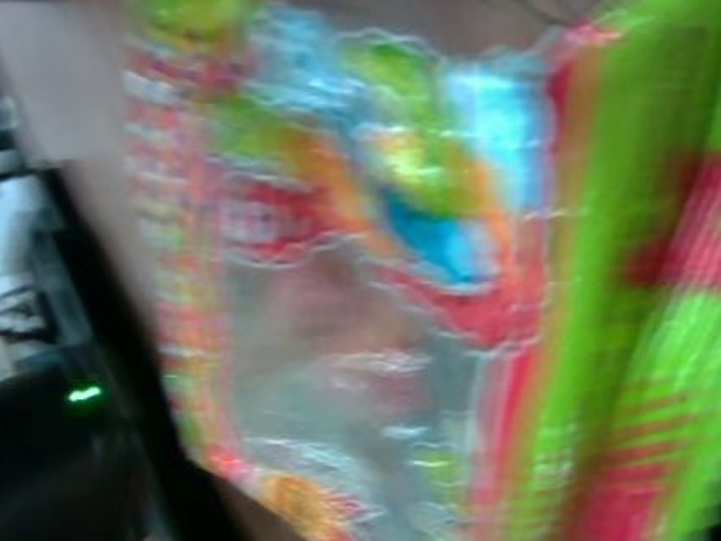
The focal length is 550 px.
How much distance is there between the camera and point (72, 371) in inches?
10.83

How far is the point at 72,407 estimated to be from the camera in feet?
0.856

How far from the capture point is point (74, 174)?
30.5 cm

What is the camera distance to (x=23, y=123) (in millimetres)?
370

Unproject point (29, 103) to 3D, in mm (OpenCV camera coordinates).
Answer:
(-206, -104, 338)

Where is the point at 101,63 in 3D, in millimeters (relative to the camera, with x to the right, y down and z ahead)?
(-105, -84, 221)

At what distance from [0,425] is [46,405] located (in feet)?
0.064

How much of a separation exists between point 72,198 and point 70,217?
0.045 ft

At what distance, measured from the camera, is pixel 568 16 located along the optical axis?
0.076 metres

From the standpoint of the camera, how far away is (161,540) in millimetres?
250

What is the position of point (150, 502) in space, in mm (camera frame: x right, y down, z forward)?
(-95, 106, 252)

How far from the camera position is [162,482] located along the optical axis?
0.837ft

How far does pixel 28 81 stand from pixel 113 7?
172 millimetres

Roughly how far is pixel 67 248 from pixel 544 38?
29.1 centimetres

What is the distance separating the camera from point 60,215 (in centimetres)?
31.4

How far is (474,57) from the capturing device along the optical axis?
0.089 metres

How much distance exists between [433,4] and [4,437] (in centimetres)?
25.9

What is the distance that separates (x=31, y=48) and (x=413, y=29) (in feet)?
0.946
